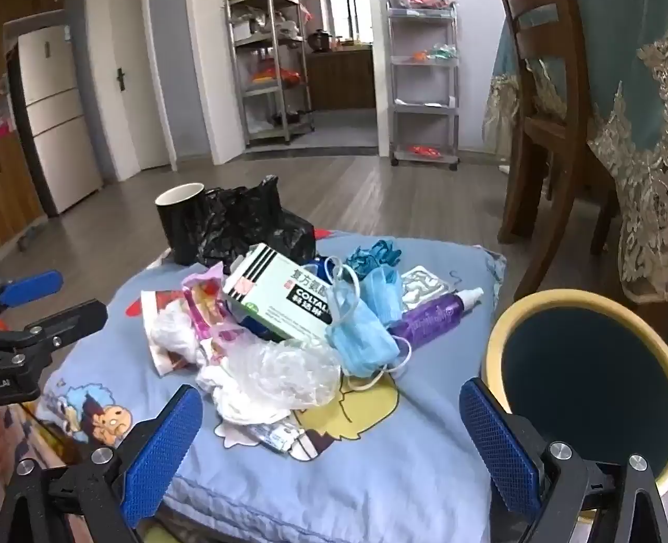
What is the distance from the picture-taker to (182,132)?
2.00 meters

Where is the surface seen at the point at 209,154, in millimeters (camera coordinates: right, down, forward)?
(-874, -844, 2058)

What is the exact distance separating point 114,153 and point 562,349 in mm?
3130

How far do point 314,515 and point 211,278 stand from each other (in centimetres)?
23.6

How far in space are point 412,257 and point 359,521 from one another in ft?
1.10

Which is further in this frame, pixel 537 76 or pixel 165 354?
pixel 537 76

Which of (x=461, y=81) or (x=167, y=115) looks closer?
(x=461, y=81)

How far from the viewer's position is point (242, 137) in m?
2.26

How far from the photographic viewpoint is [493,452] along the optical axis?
75 mm

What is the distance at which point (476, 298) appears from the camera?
1.085 ft

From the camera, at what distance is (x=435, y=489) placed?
0.606ft

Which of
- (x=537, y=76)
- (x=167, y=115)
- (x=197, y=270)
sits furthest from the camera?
(x=167, y=115)

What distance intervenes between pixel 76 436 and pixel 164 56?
7.824 ft

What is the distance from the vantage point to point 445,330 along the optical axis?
1.028ft

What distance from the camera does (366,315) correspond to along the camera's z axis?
27.6 cm

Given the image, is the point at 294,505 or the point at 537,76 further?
the point at 537,76

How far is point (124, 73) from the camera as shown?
77.76 inches

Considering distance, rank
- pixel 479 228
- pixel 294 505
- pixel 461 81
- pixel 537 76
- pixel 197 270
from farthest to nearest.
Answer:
pixel 461 81 → pixel 479 228 → pixel 537 76 → pixel 197 270 → pixel 294 505

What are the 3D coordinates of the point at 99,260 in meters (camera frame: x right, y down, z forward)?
(-1.004, -0.066, 1.113)

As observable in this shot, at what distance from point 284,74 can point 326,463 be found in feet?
8.08

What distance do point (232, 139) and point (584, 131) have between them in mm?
2232

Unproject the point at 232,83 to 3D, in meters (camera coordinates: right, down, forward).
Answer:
(-0.741, -1.407, 2.012)

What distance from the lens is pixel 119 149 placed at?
2240mm
